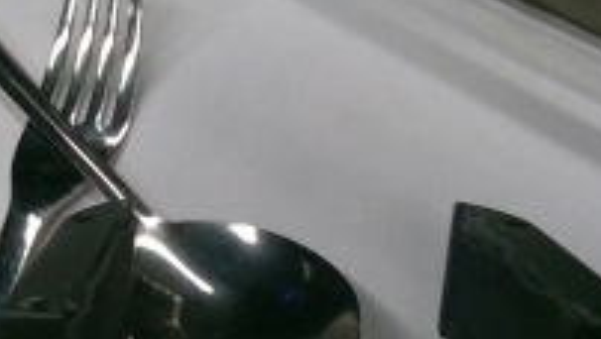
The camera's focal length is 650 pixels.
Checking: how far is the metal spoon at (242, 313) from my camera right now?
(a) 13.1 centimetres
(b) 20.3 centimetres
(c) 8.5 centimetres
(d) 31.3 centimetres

c

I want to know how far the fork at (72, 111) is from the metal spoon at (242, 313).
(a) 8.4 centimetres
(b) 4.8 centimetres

a

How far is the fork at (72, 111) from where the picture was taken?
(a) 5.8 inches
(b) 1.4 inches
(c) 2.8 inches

a

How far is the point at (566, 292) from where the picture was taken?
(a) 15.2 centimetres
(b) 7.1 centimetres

b

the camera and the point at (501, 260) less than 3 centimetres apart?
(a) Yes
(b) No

b

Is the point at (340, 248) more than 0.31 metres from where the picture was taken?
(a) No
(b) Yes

a

